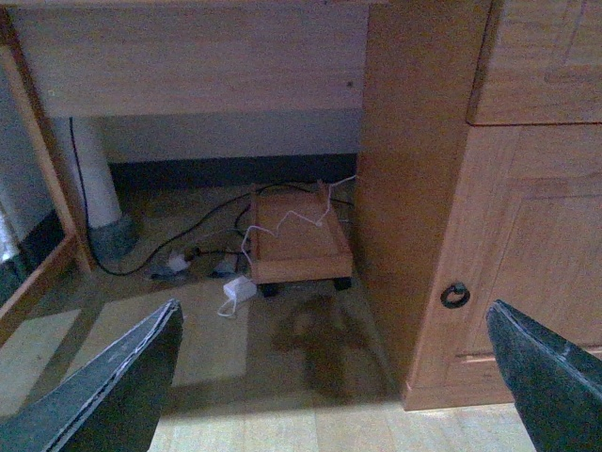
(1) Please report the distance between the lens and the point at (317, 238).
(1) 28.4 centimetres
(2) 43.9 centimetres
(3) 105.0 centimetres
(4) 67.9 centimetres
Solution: (3) 105.0 centimetres
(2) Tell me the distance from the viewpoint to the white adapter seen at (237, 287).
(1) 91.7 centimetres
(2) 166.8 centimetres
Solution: (1) 91.7 centimetres
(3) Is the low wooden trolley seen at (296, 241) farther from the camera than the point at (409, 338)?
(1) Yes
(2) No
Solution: (1) Yes
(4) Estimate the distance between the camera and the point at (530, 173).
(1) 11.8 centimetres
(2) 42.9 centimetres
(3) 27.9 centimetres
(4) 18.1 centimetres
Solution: (2) 42.9 centimetres
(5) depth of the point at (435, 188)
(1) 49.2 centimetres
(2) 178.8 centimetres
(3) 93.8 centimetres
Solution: (1) 49.2 centimetres
